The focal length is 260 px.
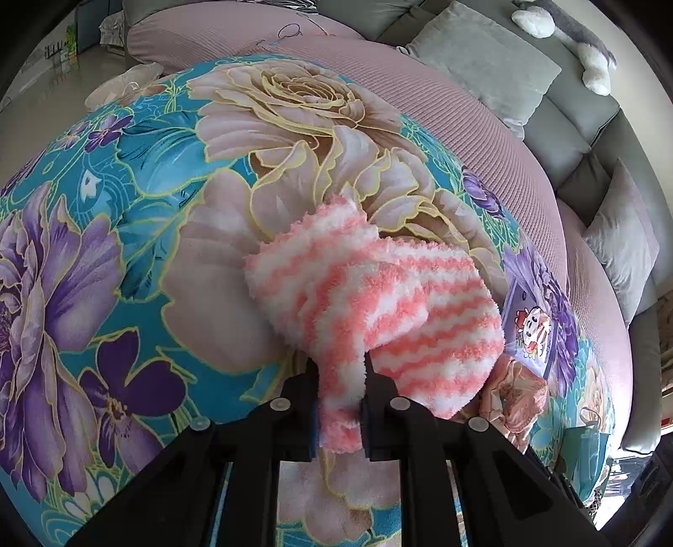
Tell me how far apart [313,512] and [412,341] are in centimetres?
10.9

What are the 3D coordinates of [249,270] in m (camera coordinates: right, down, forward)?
(-0.042, -0.009, 0.120)

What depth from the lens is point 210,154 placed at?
138mm

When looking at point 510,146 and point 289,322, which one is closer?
point 289,322

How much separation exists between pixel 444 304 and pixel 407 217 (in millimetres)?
70

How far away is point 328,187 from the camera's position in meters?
0.162

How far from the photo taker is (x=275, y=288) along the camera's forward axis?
4.63 inches

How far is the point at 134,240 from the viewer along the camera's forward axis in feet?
0.370

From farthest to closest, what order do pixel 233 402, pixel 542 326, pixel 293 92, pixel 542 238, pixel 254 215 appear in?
pixel 542 238 > pixel 293 92 > pixel 542 326 > pixel 254 215 > pixel 233 402

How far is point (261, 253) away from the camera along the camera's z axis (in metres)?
0.121

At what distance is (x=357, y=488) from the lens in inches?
4.38

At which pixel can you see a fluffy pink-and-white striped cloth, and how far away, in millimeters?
(379, 303), 110 millimeters

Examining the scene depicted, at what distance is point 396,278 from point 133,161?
18.7cm

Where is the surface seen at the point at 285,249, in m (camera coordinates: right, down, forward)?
(-0.024, -0.019, 0.123)

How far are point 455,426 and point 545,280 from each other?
0.938ft

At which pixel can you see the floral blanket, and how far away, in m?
[126, 211], 0.114 m

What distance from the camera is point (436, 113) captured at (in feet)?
1.018

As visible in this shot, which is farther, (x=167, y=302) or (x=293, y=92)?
(x=293, y=92)

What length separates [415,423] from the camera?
0.067 meters
